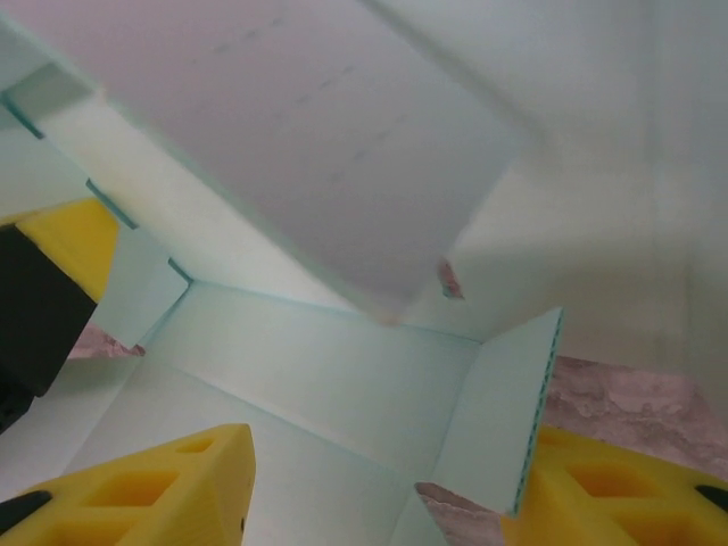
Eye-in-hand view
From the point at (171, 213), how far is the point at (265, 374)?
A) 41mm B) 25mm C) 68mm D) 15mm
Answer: C
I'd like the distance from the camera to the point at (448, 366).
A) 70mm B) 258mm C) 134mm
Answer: C
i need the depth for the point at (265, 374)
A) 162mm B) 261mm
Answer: A
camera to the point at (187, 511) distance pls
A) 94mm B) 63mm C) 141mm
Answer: B
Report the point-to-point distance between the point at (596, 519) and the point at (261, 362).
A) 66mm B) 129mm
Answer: B
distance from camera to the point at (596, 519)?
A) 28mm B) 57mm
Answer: B
